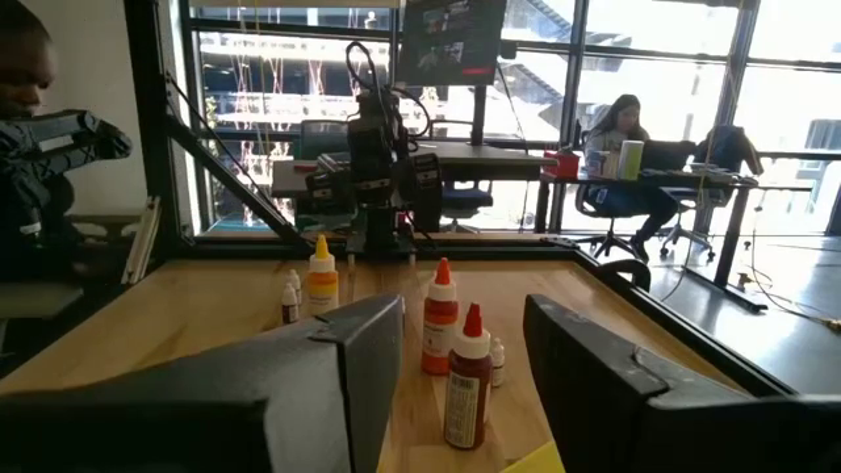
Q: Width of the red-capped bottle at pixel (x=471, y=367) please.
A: 3.1 cm
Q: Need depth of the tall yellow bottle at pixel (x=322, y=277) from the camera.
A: 47.8 cm
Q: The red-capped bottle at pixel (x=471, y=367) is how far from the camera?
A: 31.9 cm
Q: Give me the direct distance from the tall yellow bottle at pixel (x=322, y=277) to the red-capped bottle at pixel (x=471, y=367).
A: 22.6 cm
